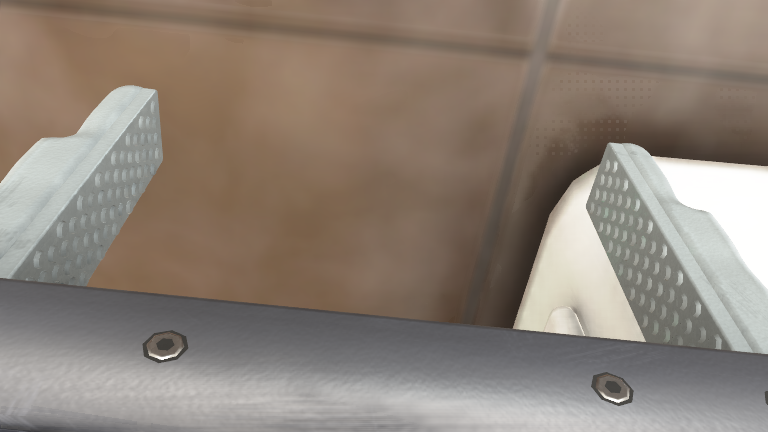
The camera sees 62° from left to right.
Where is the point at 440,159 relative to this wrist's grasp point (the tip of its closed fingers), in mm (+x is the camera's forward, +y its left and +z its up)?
(64, -20, 3)

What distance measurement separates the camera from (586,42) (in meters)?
0.20

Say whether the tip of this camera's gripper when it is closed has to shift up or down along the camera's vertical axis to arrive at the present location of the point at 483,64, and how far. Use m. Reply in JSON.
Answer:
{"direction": "up", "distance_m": 0.032}

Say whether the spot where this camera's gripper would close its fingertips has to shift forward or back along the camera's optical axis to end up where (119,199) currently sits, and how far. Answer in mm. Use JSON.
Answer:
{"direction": "back", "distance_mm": 27}

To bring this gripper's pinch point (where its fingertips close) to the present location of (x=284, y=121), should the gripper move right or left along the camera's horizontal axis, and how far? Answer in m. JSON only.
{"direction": "left", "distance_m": 0.033}

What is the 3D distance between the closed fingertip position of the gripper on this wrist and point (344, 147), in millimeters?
62

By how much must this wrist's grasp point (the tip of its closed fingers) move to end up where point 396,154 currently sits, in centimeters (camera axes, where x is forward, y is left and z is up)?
(6.2, -0.5, 0.5)

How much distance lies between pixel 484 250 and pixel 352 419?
191mm

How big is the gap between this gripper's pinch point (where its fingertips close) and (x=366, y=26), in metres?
0.06

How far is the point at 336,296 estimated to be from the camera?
0.26 m

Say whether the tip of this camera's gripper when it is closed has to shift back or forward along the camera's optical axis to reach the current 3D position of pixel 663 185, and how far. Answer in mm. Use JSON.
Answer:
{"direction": "back", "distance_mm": 19}

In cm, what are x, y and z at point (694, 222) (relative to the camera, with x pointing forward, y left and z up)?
(13.1, -6.3, -0.1)

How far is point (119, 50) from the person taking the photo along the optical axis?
0.20 meters

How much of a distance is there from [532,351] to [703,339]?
4.9cm

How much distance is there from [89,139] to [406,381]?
0.300 ft

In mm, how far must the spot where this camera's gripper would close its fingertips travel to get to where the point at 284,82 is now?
61

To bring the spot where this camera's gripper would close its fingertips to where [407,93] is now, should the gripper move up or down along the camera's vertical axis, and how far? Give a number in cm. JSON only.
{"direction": "up", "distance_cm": 2.4}

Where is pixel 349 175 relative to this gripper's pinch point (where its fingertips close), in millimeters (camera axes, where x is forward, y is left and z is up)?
(66, 12, -2)

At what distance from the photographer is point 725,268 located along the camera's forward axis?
0.389 feet

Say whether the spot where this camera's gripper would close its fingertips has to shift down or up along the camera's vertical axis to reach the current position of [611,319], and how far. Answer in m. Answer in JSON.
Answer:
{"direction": "down", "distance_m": 0.044}
